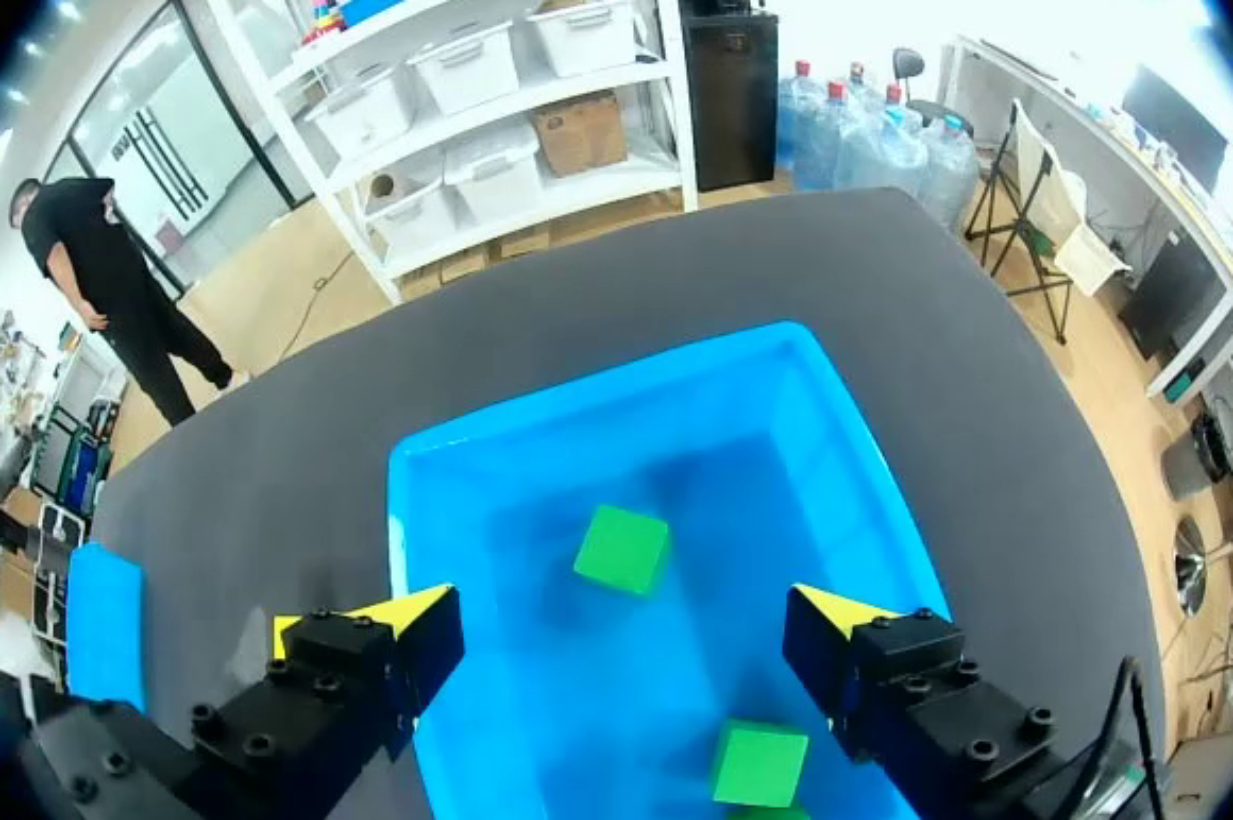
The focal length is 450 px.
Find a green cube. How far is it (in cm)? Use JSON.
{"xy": [621, 555], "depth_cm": 16.5}
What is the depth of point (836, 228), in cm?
28.6
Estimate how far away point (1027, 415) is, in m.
0.198
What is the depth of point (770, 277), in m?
0.269
